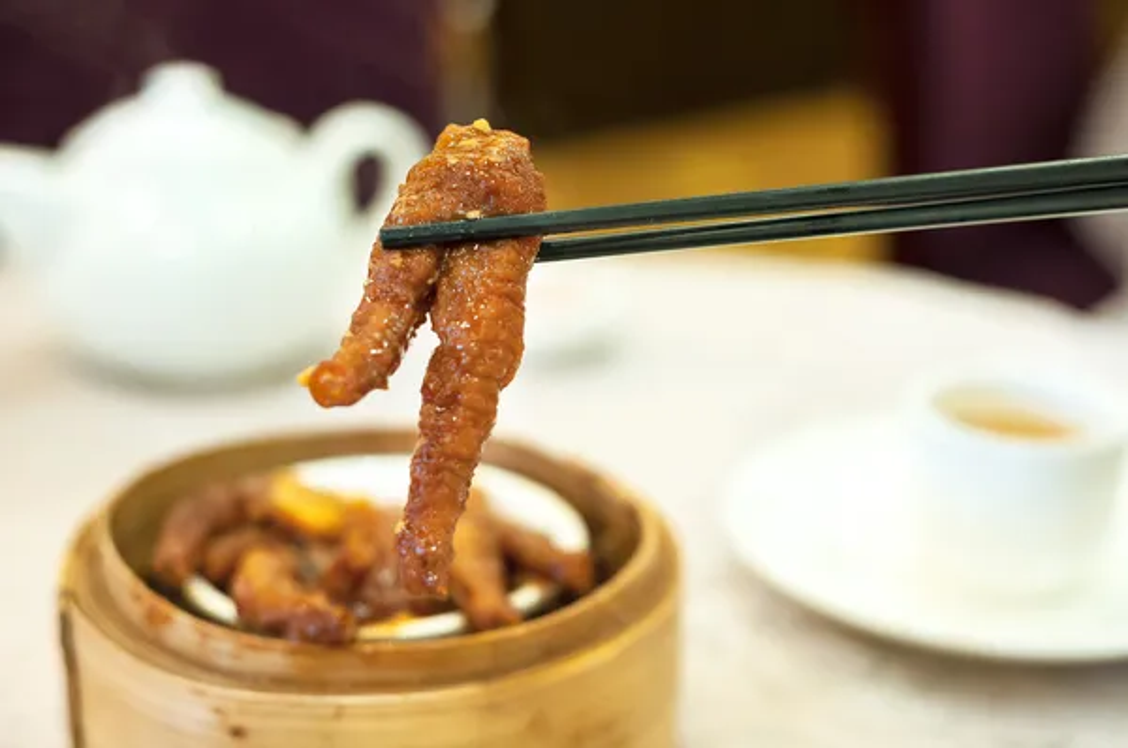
So how long's the steamed chicken foot at 470,365? Round it. Say it as you would aloud.
Nine centimetres

Estimate the physical length of the white saucer at 393,493 from the picture. Round it. Say it as you would aloud.
Ten centimetres

What would a ruler say the bamboo steamer rim at 380,649 is, lengthwise? Round it. Say it as you would aloud.
Fourteen centimetres

What's your best estimate of how long the food inside steamer at 344,564 is? Round it. Say it as you would aloud.
Eleven centimetres

